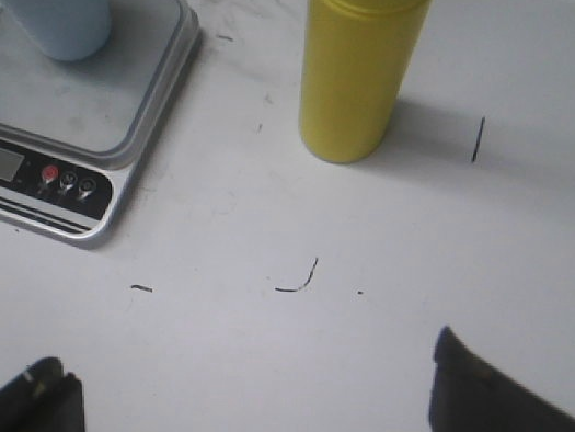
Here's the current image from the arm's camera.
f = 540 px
Sweeping right in the camera image, does the gripper travel away from or toward the bottle at 360,35?
toward
To look directly at the scale at 42,139, should a person facing the camera head-on turn left or right?
right
With the camera's leftward direction counted as positive, is the sideways correction the gripper needs to line up with the bottle at 360,35 negative or positive?
negative
